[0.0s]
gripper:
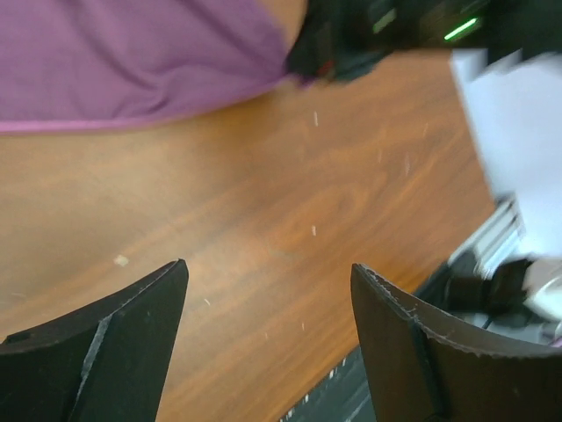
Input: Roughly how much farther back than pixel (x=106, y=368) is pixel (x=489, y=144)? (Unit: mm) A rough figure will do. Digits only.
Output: 601
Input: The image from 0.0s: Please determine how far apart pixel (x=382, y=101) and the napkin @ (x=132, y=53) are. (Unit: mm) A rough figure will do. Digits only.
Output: 347
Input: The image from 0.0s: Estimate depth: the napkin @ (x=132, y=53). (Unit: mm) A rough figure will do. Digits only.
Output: 314
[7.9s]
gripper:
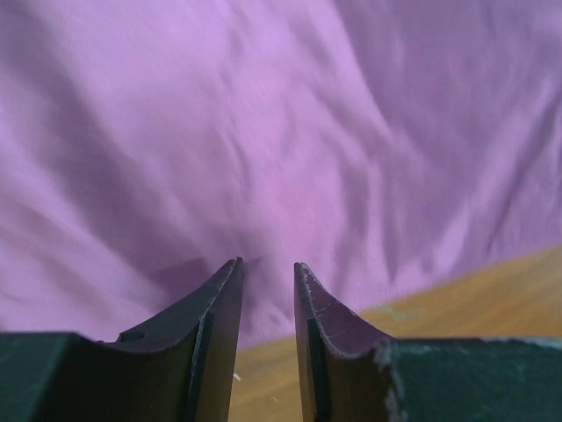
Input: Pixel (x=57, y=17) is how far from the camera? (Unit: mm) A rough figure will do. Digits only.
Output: 126
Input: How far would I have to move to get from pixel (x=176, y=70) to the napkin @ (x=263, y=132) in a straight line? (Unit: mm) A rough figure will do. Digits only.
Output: 45
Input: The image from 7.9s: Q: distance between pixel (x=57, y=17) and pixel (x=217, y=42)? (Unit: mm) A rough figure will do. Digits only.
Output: 59
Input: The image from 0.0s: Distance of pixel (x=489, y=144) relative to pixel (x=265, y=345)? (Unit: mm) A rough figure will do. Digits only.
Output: 604
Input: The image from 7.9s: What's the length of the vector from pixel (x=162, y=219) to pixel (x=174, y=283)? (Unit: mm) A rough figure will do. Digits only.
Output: 32
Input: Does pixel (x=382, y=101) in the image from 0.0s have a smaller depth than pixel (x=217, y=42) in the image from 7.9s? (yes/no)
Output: no
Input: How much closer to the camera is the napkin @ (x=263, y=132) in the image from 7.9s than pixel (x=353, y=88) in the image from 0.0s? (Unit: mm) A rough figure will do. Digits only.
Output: 315
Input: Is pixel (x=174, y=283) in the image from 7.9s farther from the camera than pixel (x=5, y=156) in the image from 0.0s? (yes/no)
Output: no
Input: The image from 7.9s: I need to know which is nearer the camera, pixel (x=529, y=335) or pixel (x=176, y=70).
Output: pixel (x=176, y=70)
